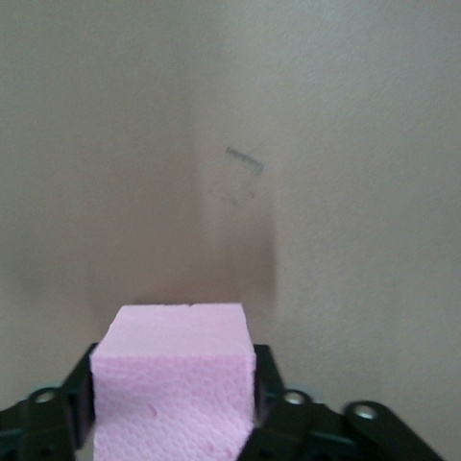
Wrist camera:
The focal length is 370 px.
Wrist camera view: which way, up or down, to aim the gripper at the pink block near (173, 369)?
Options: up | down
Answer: up
